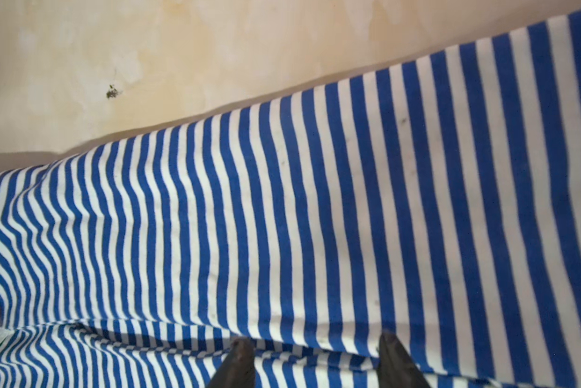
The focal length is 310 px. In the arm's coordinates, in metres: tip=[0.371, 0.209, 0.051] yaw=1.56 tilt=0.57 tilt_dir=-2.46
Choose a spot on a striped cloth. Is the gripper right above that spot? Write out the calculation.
Striped cloth: at (500, 199)
Going straight down, the gripper lands at: (340, 309)
Error right in the picture: about 0.054 m
Error up in the picture: about 0.042 m
Picture right, in the arm's axes = (cos(yaw), sin(yaw)) = (cos(1.56), sin(1.56)) = (0.011, 1.000)
Picture up, in the arm's axes = (-sin(yaw), cos(yaw)) = (-1.000, 0.011)
Move = error right * picture right + error up * picture up = 0.054 * (0.011, 1.000) + 0.042 * (-1.000, 0.011) = (-0.041, 0.054) m
Target = tip + move = (0.371, 0.209) + (-0.041, 0.054) = (0.330, 0.263) m
Length of the move = sqrt((-0.041)^2 + 0.054^2) = 0.068 m
Lined up (within 0.02 m)? 0.068 >= 0.02, so no
